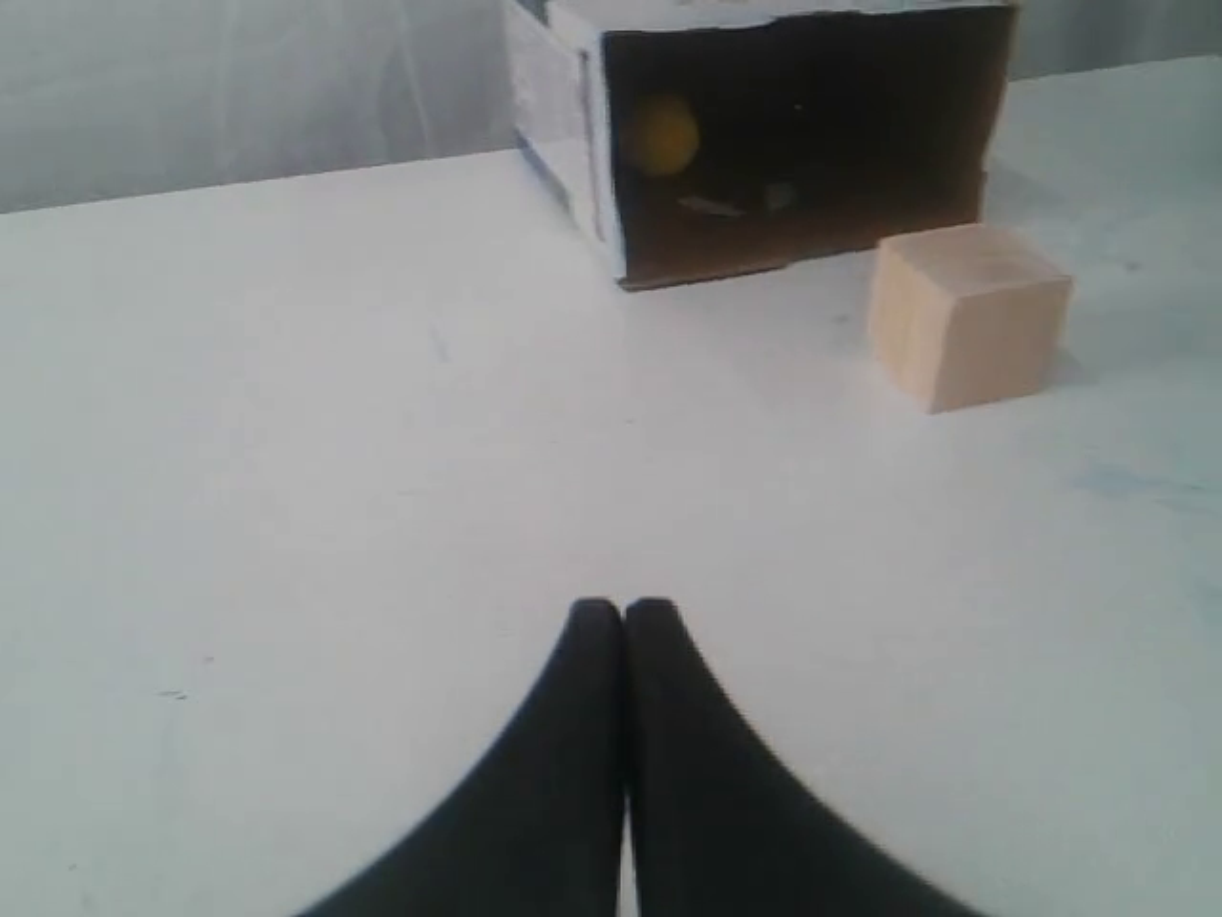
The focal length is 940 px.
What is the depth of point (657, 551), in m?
0.354
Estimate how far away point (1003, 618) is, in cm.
32.6
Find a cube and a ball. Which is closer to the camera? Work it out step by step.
Cube: pixel (967, 312), depth ≈ 39.7 cm
Ball: pixel (665, 136), depth ≈ 49.2 cm
Compare the depths: 39.7 < 49.2
Closer: cube
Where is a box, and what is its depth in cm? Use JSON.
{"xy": [802, 136], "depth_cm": 52.7}
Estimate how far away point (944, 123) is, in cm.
54.4
